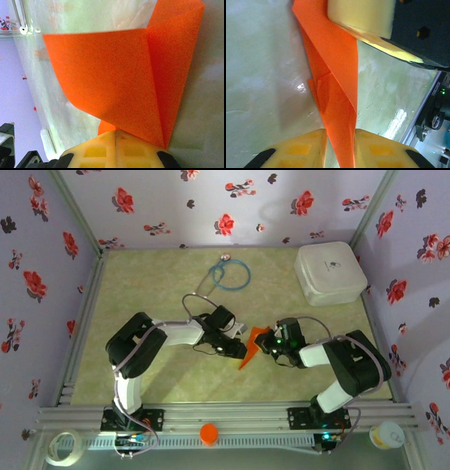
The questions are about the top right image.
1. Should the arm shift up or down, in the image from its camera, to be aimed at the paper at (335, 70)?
It's up.
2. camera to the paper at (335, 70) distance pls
Depth: 90 mm.
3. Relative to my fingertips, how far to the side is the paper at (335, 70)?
3 mm left, roughly.
